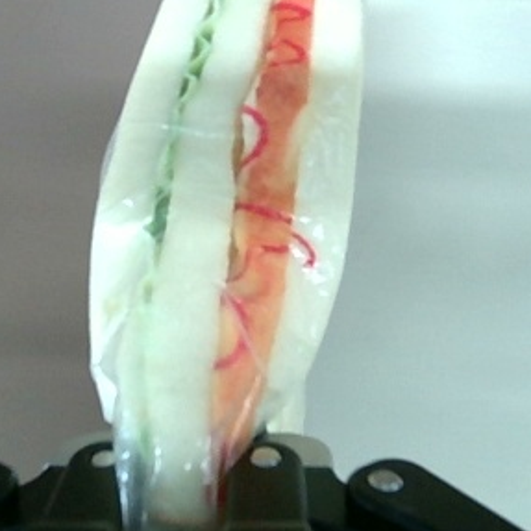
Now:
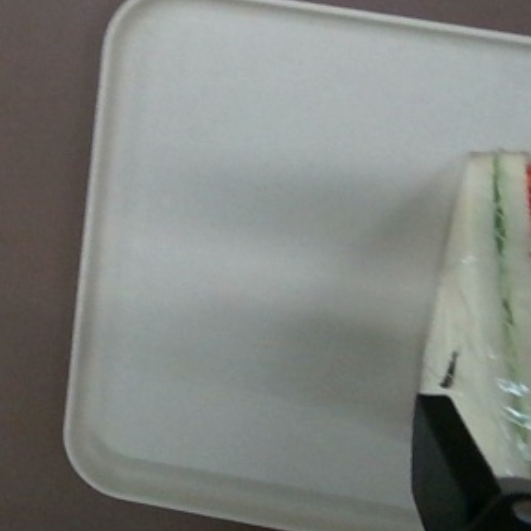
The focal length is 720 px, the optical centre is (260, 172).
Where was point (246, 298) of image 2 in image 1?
[448, 333]
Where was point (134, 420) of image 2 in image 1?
hidden
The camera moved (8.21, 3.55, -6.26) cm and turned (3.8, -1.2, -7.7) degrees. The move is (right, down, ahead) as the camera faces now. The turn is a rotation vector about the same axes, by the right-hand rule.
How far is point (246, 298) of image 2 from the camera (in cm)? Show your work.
In image 1: (448, 333)
Lens distortion: small
With the camera's turn undone = (448, 333) rotated by (-3.8, 1.2, 7.7) degrees = (441, 410)
Disparity in x = 441 − 246 = 195 px
Pixels from centre = 441 − 260 = 181 px
Depth = (focal length × move right − pixels from centre × move ahead) ÷ disparity = (720 × 8.21 − 181 × (-6.26)) ÷ 195 = (5911.2 − (-1133.06)) ÷ 195 = 7044.26 ÷ 195 = 36.1 cm
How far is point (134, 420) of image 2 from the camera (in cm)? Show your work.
In image 1: hidden, so can't triangulate
Depth by eye ≈ 37.8 cm
